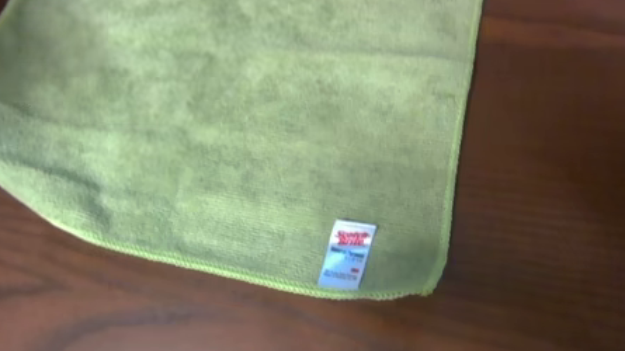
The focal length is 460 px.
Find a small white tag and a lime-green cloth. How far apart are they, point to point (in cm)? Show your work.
Small white tag: pixel (351, 233), depth ≈ 23.6 cm
Lime-green cloth: pixel (201, 120), depth ≈ 26.7 cm
Gap in the image plane ≈ 10.7 cm
Depth gap = 26.7 − 23.6 = 3.1 cm
Distance = √(gap in the image plane² + depth gap²) = √(10.7² + 3.1²) = 11.1 cm
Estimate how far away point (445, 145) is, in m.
0.241
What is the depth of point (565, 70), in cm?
24.9
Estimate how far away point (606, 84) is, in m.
0.243
